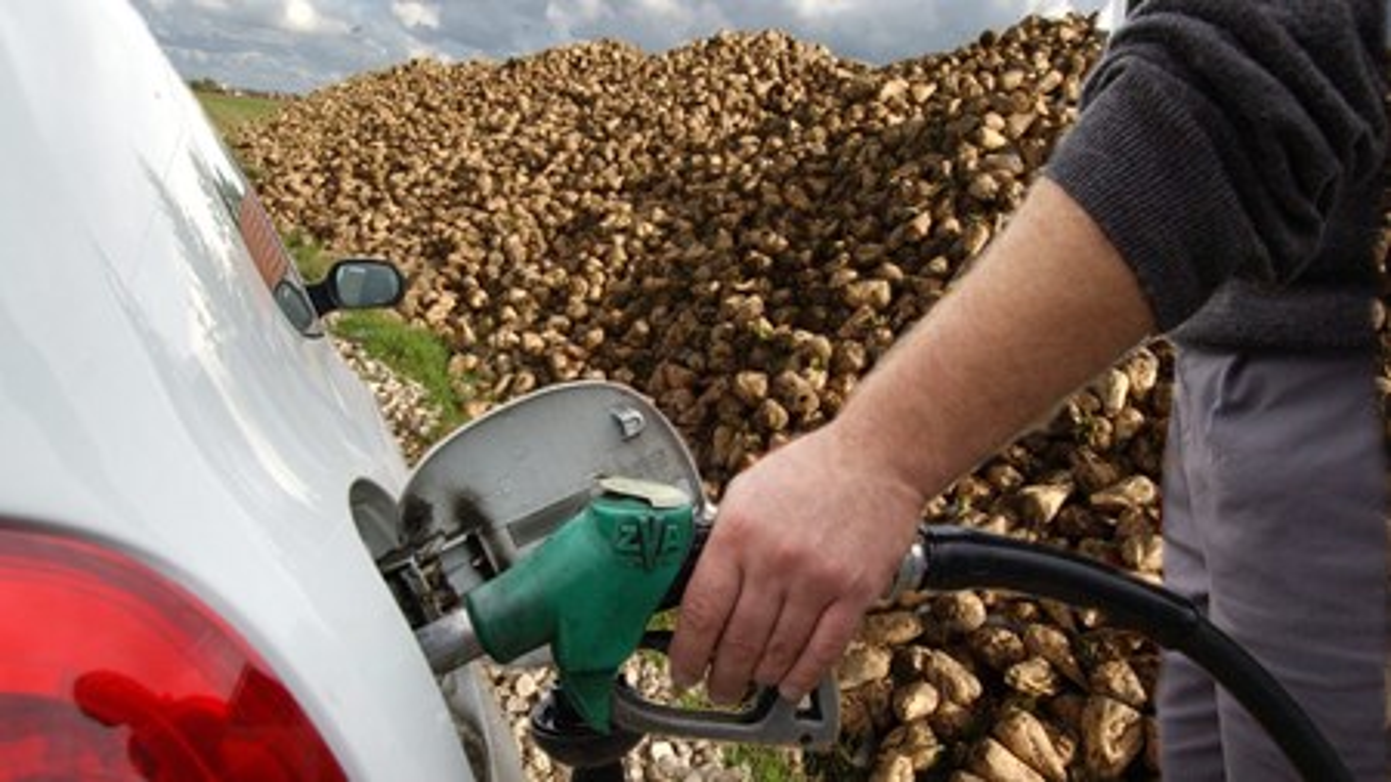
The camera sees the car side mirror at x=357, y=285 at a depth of 441.2cm.
